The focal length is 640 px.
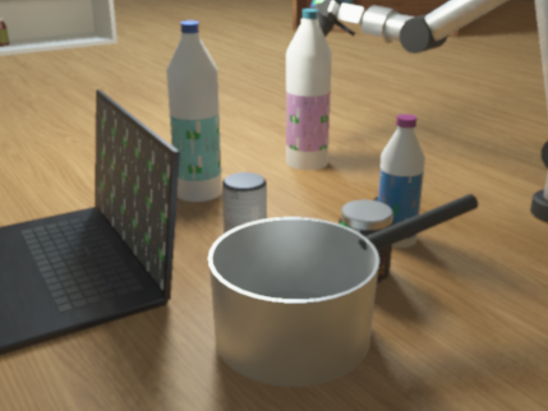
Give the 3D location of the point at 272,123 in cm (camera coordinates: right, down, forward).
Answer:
(-0.3, -20.5, 159.7)

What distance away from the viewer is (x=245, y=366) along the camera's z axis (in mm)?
730

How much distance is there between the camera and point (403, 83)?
77.15 inches

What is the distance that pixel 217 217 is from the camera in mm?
1113

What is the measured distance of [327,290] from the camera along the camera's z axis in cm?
87.5

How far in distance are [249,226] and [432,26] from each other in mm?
572

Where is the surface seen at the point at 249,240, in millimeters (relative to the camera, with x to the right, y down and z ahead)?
(-32, 46, 841)

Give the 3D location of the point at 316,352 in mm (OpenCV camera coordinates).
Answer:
(46, 162, 703)

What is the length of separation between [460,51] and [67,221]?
5.894 feet

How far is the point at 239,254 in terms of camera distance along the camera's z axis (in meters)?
0.84

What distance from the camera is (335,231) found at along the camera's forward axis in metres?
0.84

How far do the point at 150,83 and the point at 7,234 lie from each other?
1.01 meters

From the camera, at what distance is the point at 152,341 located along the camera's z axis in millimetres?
798

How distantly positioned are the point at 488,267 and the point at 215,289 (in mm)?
450

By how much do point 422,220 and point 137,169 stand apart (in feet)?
1.31

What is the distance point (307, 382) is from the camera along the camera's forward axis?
720 mm

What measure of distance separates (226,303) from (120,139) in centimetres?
36.9

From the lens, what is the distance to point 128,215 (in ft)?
3.17
